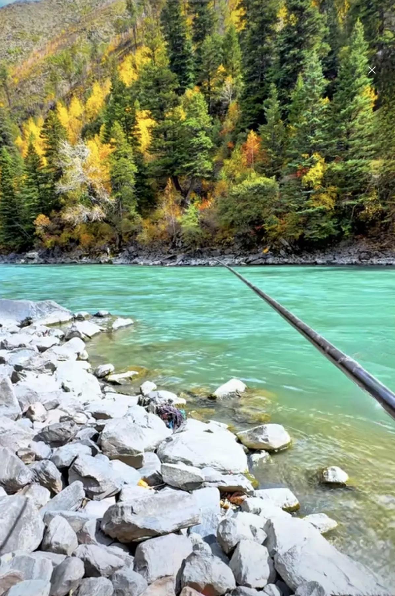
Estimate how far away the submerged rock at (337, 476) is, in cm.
307.4
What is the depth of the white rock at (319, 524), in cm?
255.3
